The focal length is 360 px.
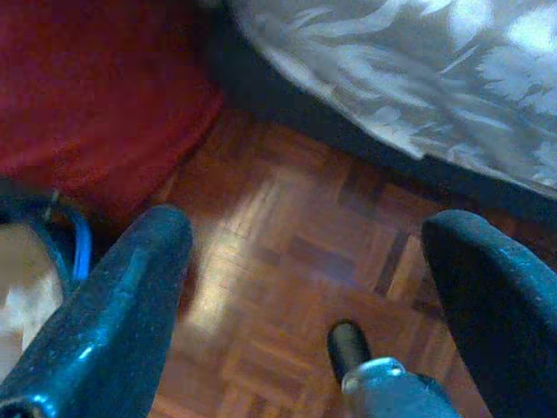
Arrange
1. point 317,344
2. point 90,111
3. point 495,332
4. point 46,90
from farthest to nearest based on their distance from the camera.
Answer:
point 317,344, point 90,111, point 46,90, point 495,332

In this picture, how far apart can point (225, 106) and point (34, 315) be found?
0.48 meters

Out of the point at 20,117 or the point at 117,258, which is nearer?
the point at 117,258

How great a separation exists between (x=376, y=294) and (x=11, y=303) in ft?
1.96

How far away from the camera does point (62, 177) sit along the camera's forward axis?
50.9 cm

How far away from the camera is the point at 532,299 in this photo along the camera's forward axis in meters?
0.06

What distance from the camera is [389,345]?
648 mm

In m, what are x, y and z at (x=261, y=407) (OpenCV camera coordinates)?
(-0.031, 0.362, 0.656)

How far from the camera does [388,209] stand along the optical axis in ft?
2.19

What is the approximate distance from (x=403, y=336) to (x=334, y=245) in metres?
0.20

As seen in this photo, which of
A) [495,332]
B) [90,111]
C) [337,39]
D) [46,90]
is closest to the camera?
[495,332]

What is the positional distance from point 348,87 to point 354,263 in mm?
349

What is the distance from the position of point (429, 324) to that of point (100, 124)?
62.8 centimetres

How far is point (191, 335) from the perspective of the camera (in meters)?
0.67

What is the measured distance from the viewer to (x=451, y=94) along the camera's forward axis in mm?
363

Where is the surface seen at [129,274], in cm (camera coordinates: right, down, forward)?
(-2.7, 1.2, 6.5)

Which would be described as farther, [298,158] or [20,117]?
[298,158]

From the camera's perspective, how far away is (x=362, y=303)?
0.65m

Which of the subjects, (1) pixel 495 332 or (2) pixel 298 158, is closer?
(1) pixel 495 332

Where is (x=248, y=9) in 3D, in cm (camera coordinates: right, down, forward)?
(-3.2, -21.2, 37.9)

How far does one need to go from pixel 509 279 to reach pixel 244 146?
64.8 centimetres

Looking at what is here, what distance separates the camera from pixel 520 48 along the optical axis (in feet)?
0.98

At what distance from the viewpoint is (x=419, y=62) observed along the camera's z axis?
0.34 meters
